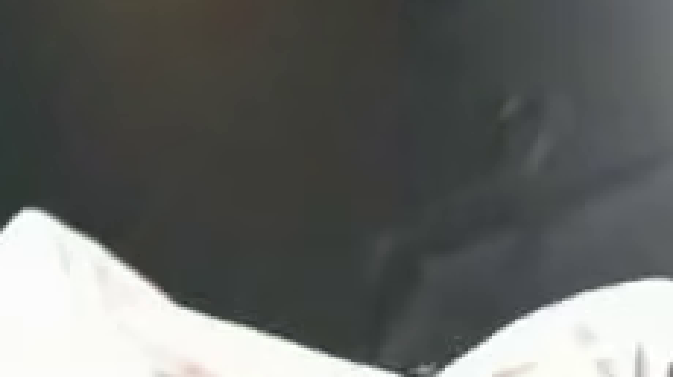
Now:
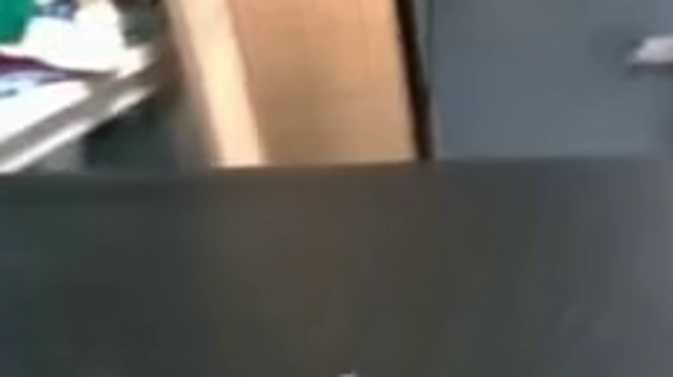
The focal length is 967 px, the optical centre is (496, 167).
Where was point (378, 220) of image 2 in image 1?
out of view
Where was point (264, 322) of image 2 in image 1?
[8, 72]
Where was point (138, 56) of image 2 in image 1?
out of view
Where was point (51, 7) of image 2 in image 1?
out of view
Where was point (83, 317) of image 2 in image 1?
out of view
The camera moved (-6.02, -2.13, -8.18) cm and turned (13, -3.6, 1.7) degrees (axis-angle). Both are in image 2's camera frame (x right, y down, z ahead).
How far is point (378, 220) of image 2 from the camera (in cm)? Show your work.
In image 1: out of view, so can't triangulate
Estimated depth ≈ 59.5 cm
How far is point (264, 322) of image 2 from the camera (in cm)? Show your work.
In image 1: (8, 72)
Lens distortion: small
With the camera's turn undone = (8, 72) rotated by (-13, 3.6, -1.7) degrees = (81, 305)
Disparity in x = 81 − 264 = -183 px
Pixels from centre = 81 − 496 = -415 px
Depth = (focal length × move right − pixels from centre × move ahead) / disparity = (967 × (-6.02) − (-415) × (-8.18)) / (-183) = (-5821.34 − 3394.7) / (-183) = -9216.04 / (-183) = 50.4 cm
